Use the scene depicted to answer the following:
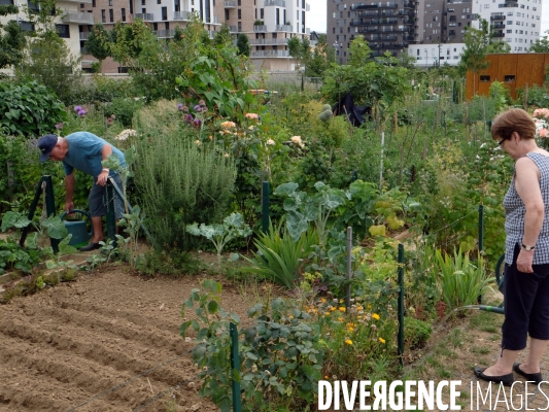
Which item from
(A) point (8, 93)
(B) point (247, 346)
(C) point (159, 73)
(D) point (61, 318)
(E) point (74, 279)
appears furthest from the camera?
(C) point (159, 73)

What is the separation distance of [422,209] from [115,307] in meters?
3.02

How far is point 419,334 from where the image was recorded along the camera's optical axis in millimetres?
4679

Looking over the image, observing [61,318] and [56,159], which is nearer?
[61,318]

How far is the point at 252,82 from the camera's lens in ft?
28.5

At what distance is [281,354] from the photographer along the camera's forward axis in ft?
11.9

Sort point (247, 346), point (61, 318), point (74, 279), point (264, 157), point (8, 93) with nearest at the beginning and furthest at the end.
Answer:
point (247, 346)
point (61, 318)
point (74, 279)
point (264, 157)
point (8, 93)

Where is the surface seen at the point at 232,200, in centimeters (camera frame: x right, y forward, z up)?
(-46, 697, 6)

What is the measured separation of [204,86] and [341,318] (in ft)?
15.8

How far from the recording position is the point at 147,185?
20.0 ft

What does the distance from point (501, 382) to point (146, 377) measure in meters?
2.29

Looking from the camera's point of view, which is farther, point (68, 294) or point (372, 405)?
point (68, 294)

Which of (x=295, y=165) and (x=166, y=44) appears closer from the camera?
(x=295, y=165)

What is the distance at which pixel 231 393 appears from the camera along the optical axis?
3278 mm

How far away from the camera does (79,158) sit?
662 centimetres

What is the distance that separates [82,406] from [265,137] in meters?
4.51

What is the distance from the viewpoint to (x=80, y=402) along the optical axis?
369 centimetres

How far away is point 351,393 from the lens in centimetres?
387

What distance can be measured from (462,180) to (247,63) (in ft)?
13.1

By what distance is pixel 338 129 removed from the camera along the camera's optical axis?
9863mm

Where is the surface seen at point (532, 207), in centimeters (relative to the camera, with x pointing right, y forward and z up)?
(150, 373, -1)

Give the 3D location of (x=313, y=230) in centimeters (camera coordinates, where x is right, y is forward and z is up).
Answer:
(38, 618, -23)

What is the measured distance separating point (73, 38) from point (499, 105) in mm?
53120
